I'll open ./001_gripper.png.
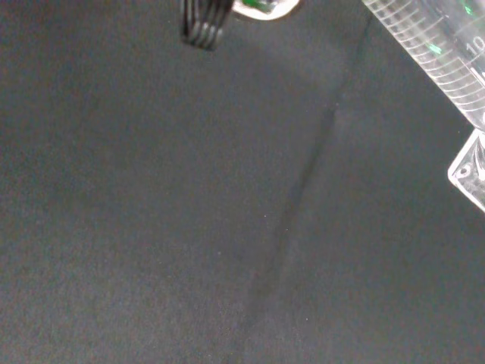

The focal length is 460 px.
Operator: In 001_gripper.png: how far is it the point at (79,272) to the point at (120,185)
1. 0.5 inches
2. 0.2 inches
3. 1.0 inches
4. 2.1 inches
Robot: 4. 2.1 inches
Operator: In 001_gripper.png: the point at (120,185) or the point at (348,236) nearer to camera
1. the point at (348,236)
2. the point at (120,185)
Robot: 2. the point at (120,185)
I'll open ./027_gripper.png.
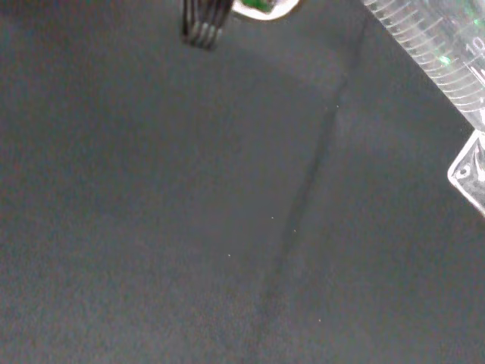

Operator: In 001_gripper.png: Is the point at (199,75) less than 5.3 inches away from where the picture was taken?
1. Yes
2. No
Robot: 2. No
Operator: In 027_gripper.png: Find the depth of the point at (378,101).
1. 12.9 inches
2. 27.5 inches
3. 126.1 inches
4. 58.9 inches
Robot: 1. 12.9 inches
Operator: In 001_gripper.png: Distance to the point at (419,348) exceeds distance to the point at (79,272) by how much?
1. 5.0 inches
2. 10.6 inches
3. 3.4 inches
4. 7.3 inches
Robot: 3. 3.4 inches
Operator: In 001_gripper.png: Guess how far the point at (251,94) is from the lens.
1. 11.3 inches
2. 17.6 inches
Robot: 1. 11.3 inches
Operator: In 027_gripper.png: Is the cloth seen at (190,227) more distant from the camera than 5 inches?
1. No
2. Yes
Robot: 2. Yes
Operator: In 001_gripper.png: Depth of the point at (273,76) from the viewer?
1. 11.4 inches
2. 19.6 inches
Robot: 1. 11.4 inches
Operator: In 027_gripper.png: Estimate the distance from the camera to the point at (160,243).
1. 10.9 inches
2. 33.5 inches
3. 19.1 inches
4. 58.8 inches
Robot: 1. 10.9 inches
